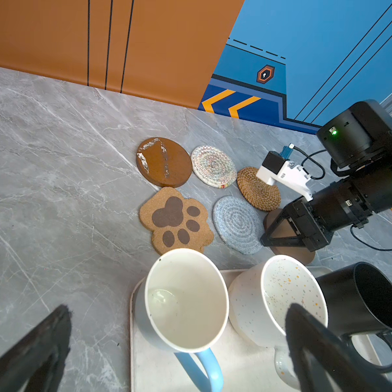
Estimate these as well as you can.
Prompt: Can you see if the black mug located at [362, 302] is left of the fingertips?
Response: Nope

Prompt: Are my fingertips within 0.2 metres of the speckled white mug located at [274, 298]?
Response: Nope

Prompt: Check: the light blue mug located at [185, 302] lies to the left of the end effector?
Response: Nope

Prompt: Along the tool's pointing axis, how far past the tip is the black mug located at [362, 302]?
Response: 0.126 metres

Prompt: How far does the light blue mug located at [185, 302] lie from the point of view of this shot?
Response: 0.278 metres

